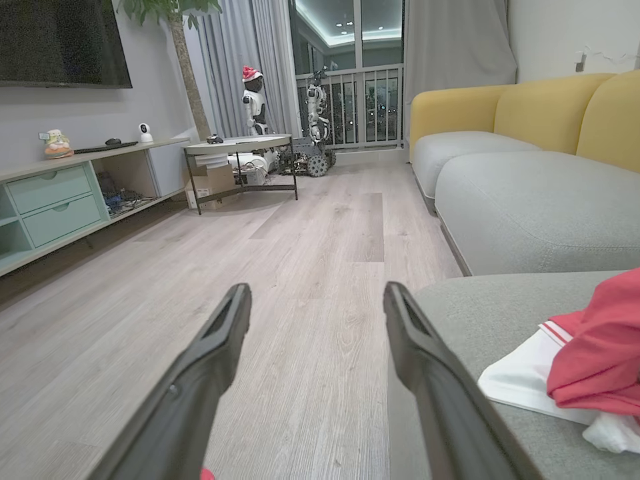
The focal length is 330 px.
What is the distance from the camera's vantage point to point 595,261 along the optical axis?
0.630 meters

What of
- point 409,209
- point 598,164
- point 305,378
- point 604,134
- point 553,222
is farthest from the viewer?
point 409,209

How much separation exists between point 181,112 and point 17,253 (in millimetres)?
1908

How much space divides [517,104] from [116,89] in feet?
8.640

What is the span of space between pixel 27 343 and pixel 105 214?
83.4 cm

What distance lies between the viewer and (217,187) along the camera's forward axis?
2.413m

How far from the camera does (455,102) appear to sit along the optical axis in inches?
100.26

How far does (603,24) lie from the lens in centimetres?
170.4

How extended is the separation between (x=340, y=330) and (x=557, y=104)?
5.078 ft

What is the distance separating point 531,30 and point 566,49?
64.8 centimetres

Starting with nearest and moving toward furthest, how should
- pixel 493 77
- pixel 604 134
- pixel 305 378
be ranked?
1. pixel 305 378
2. pixel 604 134
3. pixel 493 77

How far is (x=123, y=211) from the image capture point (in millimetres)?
1918

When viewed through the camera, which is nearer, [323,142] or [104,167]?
[104,167]

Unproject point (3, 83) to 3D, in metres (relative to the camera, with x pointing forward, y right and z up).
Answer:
(1.508, -1.500, 0.742)

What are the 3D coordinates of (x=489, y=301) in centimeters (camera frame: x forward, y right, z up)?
(46.3, 23.4, -8.4)

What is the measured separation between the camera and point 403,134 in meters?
3.638

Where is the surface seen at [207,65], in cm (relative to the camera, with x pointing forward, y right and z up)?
(333.3, -112.5, 176.1)

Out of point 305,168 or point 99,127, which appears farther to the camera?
point 305,168

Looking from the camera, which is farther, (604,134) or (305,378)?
(604,134)

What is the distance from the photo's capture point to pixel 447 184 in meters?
1.467

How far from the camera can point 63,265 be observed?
1704mm

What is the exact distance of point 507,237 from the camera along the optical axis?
79.1 cm

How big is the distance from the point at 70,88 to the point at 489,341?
97.67 inches
